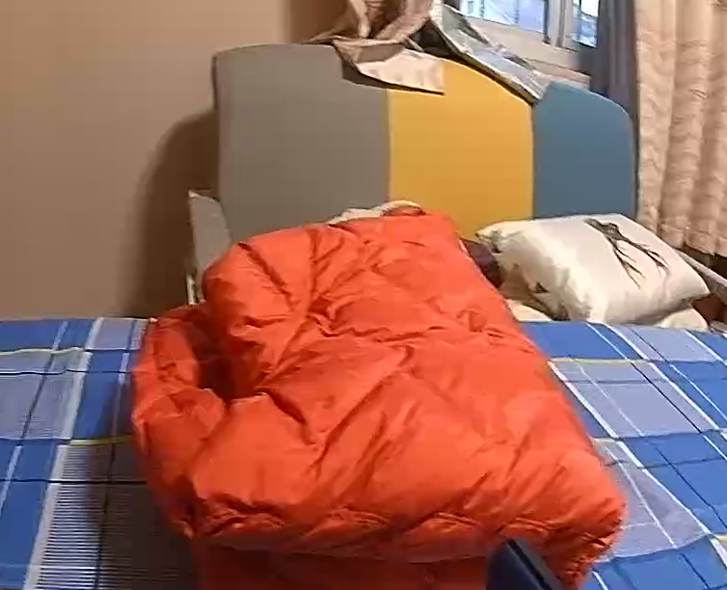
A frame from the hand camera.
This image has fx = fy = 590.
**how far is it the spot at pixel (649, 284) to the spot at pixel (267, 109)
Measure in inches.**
about 33.9 inches

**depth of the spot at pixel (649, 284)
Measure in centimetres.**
about 112.8 centimetres

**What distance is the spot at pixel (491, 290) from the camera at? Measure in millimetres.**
about 468 millimetres

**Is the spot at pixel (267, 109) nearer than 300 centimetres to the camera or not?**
yes

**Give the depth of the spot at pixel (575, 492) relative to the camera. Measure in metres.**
about 0.286 metres

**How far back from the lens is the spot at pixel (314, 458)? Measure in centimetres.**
about 26.2 centimetres

